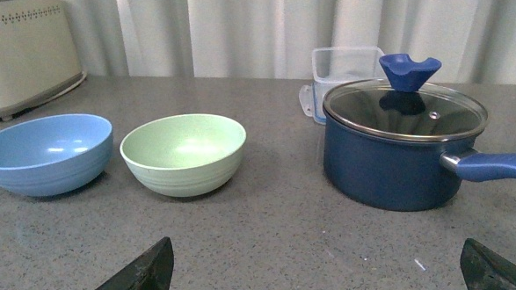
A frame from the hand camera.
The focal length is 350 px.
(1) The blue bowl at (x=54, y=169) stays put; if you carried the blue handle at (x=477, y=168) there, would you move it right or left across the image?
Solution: left
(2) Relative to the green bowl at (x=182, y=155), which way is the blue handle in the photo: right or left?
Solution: right
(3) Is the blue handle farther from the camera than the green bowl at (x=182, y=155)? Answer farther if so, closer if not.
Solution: closer
